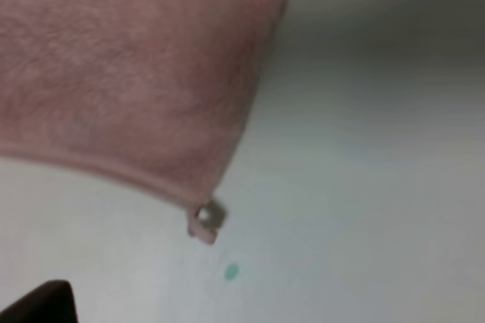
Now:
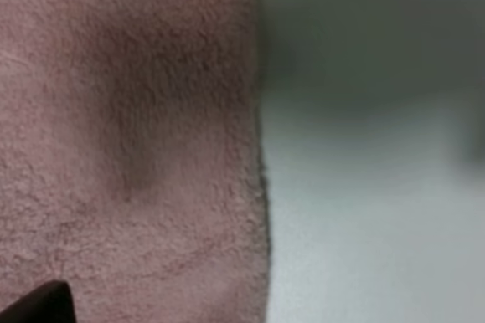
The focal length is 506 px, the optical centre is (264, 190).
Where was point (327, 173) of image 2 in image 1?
[304, 84]
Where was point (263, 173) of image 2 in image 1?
[263, 68]
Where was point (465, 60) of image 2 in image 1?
[411, 44]
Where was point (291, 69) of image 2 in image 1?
[306, 6]
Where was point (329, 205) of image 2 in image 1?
[297, 106]
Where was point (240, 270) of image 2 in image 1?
[222, 128]
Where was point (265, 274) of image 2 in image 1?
[237, 138]
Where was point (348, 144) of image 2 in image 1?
[323, 70]
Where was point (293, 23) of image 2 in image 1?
out of view
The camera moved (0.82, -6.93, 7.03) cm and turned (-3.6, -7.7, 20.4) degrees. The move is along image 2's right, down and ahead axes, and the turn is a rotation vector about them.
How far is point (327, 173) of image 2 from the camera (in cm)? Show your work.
In image 1: (304, 84)
Lens distortion: small
With the camera's turn undone = (304, 84) rotated by (3.6, 7.7, -20.4) degrees = (326, 29)
Parallax in y = 29 - 173 = -144 px
Pixels from centre = 29 - 190 = -161 px
Depth = (focal length × move down - pixels from centre × move ahead) / parallax = (506 × (-6.93) - (-161) × 7.03) / (-144) = (-3506.58 - (-1131.83)) / (-144) = -2374.75 / (-144) = 16.5 cm
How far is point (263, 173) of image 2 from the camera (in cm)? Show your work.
In image 1: (263, 68)
Lens distortion: small
With the camera's turn undone = (263, 68) rotated by (3.6, 7.7, -20.4) degrees = (281, 30)
Parallax in y = 30 - 173 = -143 px
Pixels from centre = 30 - 190 = -160 px
Depth = (focal length × move down - pixels from centre × move ahead) / parallax = (506 × (-6.93) - (-160) × 7.03) / (-143) = (-3506.58 - (-1124.8)) / (-143) = -2381.78 / (-143) = 16.7 cm
